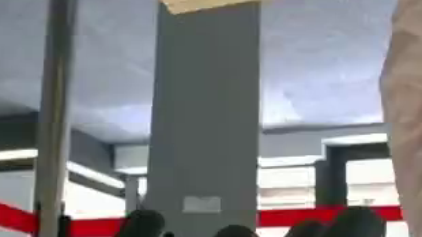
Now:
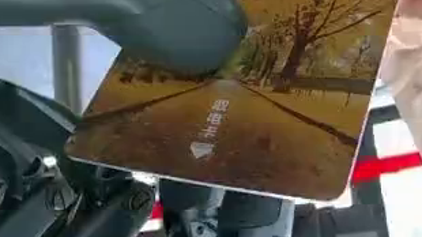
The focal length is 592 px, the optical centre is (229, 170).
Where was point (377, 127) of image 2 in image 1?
[351, 164]
